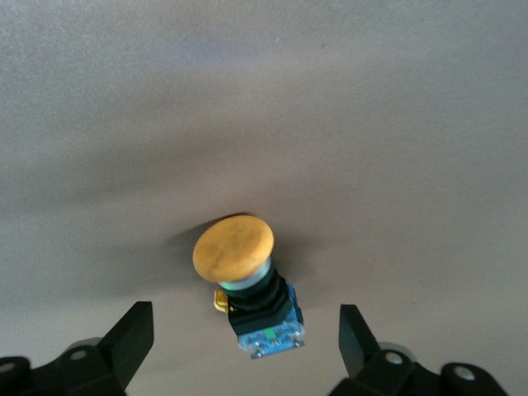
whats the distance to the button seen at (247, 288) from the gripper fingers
The distance from the fingertips to the button seen at (247, 288) is 2.5 cm.
